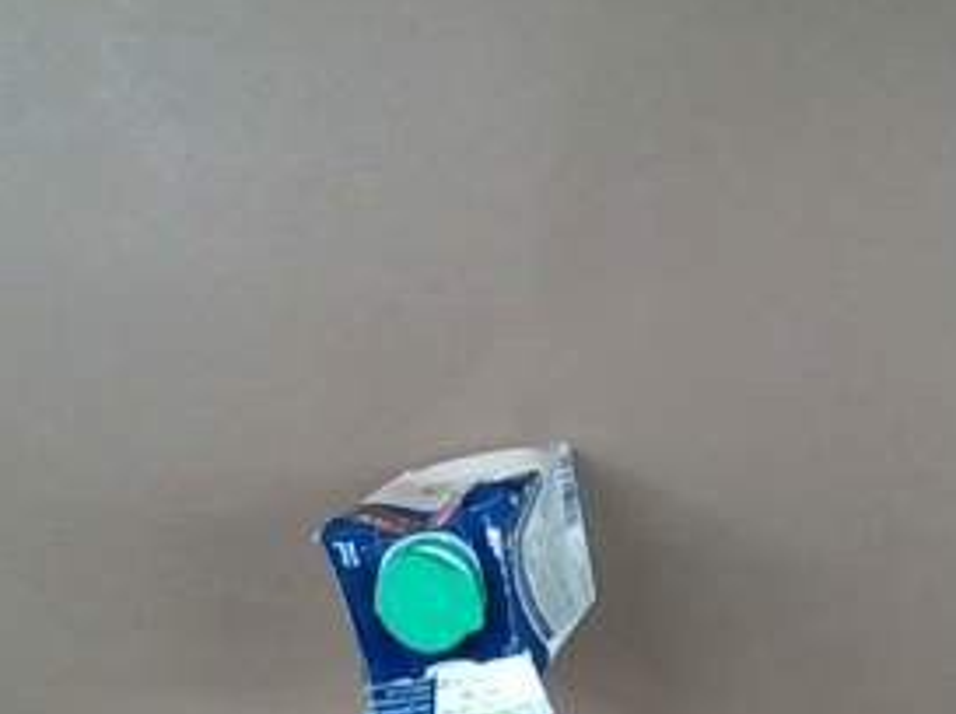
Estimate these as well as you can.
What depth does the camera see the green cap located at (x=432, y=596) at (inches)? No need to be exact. I'd estimate 16 in.
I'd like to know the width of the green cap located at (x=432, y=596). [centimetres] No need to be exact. roughly 3 cm
